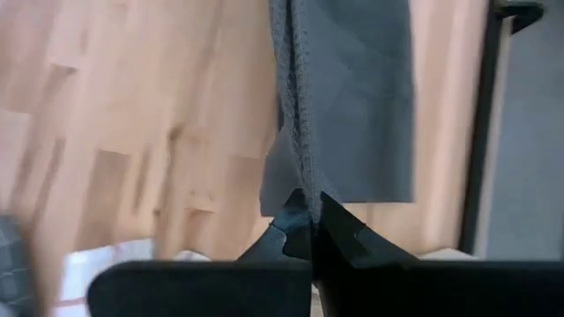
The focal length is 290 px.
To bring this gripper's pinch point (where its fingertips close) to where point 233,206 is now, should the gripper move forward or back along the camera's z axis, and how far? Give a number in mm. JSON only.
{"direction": "forward", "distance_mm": 298}

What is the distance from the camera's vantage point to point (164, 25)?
40.7cm

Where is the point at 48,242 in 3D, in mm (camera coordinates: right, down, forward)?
(-309, 114, 377)

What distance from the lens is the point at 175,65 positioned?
0.406m

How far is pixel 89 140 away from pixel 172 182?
12.6 cm

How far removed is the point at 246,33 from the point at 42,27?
0.910ft

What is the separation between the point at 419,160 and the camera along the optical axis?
438 millimetres

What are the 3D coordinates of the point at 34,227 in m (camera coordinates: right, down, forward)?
(-0.327, 0.094, 0.376)

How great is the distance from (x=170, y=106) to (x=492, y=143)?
0.494 m

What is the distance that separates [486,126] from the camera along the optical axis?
1.463 feet

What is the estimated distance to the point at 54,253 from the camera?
1.238ft

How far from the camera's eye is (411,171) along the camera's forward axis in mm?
435

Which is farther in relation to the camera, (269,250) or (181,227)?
(181,227)

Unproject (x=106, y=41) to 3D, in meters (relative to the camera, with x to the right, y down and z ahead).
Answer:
(-0.245, -0.162, 0.397)

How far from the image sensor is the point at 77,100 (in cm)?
38.9

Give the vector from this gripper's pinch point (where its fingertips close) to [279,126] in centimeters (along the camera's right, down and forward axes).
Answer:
(-1.2, -6.4, 30.9)

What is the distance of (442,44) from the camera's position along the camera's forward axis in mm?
451

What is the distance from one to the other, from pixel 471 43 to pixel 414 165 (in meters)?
0.222

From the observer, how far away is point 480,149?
443 millimetres

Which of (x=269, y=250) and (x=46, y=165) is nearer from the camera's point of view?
(x=269, y=250)

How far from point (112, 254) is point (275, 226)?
40.2cm

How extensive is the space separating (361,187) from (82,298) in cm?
41.3

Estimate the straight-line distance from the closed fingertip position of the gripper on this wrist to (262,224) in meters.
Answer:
0.312

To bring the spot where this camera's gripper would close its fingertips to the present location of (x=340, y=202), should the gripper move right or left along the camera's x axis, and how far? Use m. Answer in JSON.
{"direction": "right", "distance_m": 0.078}
